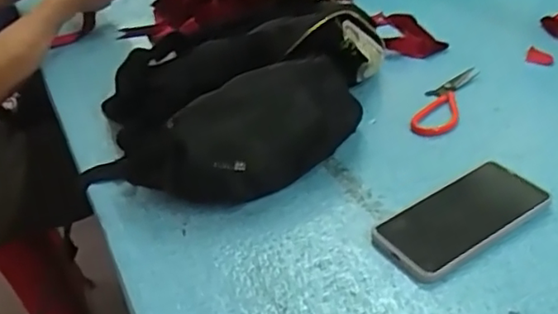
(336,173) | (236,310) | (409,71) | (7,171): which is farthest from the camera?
(7,171)

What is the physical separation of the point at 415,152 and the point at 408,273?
176mm

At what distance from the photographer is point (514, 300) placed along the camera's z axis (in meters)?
0.48

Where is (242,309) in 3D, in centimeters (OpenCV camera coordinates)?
(-3.0, 12.7, 49.4)

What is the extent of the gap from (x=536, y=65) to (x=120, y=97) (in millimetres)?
539

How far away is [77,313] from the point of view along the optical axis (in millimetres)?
1005

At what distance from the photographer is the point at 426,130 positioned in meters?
0.68

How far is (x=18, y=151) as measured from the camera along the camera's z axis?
914 mm

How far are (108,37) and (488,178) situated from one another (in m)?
0.64

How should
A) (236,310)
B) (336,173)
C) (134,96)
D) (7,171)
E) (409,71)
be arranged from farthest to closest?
1. (7,171)
2. (409,71)
3. (134,96)
4. (336,173)
5. (236,310)

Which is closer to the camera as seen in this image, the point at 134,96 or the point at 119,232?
the point at 119,232

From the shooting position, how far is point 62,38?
940mm

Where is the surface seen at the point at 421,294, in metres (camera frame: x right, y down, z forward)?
(0.118, 0.114, 0.493)

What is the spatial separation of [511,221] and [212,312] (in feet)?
0.92

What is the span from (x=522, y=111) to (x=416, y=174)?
7.12 inches

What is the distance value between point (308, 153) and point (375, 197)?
8.1 cm

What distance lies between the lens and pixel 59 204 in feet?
3.14

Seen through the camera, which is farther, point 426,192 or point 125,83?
point 125,83

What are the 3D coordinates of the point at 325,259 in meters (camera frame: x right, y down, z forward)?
(0.042, 0.093, 0.534)

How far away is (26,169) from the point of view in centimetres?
92.8

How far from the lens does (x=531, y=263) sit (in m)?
0.51

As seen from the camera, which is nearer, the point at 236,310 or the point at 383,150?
the point at 236,310

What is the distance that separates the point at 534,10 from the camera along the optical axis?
91.5cm
